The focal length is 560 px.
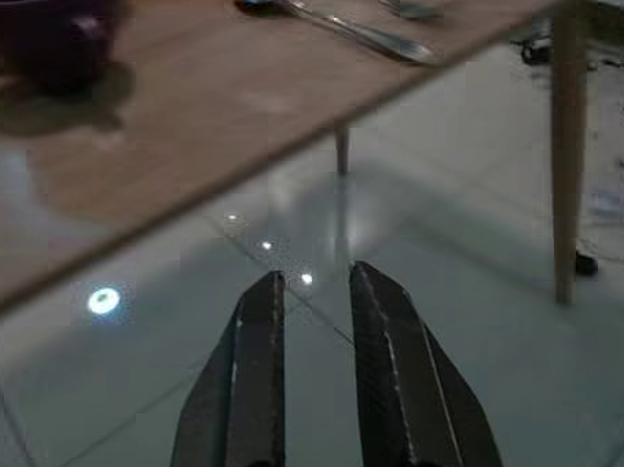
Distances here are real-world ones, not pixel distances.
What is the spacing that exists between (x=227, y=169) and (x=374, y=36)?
151 millimetres

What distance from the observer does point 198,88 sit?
12.69 inches

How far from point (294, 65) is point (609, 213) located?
1127mm

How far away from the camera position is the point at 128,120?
0.30 metres

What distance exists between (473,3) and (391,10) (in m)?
0.06

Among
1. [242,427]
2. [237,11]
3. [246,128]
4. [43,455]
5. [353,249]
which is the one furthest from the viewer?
[353,249]

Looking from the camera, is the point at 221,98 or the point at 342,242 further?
the point at 342,242

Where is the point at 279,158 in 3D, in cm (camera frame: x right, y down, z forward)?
(-1.6, -3.7, 27.7)

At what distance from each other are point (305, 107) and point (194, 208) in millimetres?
88

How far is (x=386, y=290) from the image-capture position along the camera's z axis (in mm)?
92

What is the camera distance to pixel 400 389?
73mm

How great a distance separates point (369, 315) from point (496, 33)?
32.4 centimetres

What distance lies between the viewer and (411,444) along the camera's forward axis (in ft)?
0.22

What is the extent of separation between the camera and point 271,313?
0.09 metres

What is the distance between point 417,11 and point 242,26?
0.393 ft

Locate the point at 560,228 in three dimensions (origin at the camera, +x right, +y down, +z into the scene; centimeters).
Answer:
(40.0, -0.8, 93.6)

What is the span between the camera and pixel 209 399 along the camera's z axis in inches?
2.88

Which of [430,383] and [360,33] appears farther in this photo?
[360,33]

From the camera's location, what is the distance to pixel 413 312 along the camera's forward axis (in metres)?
0.09

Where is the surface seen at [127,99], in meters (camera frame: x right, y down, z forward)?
(-0.108, -0.078, 0.319)

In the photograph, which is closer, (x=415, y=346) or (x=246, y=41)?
(x=415, y=346)

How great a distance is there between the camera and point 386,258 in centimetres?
115.0

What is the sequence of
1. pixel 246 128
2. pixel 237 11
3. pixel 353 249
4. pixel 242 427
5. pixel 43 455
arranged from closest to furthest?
pixel 242 427, pixel 246 128, pixel 237 11, pixel 43 455, pixel 353 249
